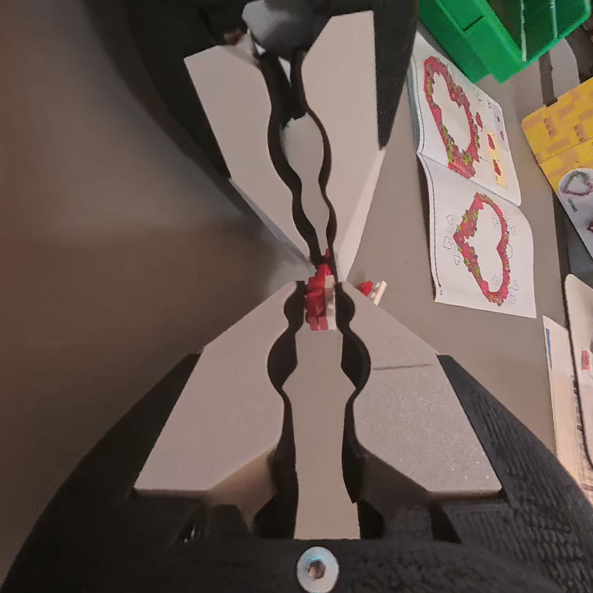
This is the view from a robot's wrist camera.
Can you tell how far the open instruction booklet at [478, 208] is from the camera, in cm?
~31.7 centimeters
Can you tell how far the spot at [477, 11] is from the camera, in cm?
~31.6 centimeters
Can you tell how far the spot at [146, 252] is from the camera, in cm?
~15.9 centimeters
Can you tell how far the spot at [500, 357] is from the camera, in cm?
~29.8 centimeters
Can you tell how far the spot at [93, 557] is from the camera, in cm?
~5.5 centimeters
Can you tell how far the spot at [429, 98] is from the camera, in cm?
~32.1 centimeters
